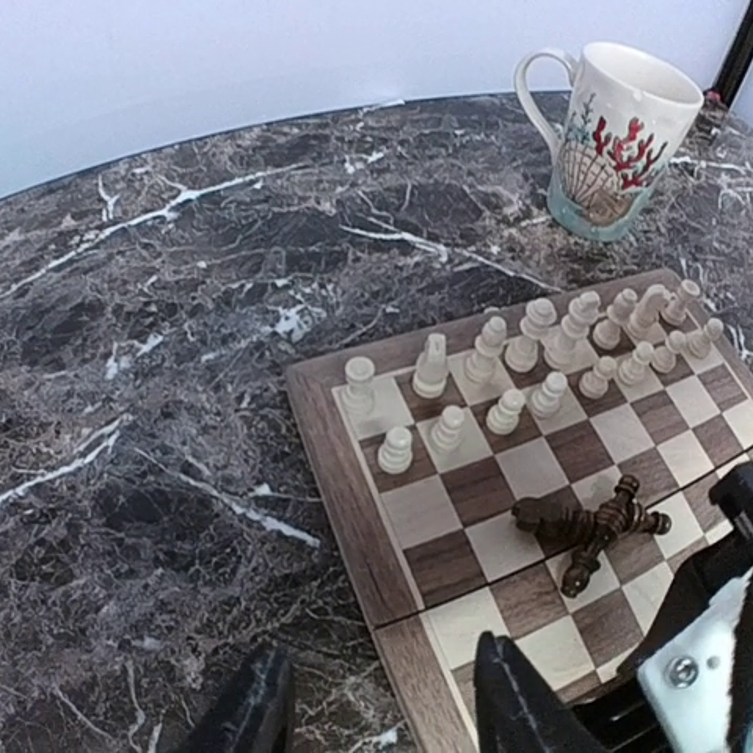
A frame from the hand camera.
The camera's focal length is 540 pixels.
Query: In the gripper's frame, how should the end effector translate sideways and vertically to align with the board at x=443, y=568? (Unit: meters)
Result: right by 0.029, down by 0.085
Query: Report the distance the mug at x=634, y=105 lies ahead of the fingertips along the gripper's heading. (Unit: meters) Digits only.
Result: 0.273
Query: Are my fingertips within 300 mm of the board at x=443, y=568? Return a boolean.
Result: true
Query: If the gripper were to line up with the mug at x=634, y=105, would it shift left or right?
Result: right
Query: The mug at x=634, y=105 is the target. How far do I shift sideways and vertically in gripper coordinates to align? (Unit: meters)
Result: right by 0.165, up by 0.130
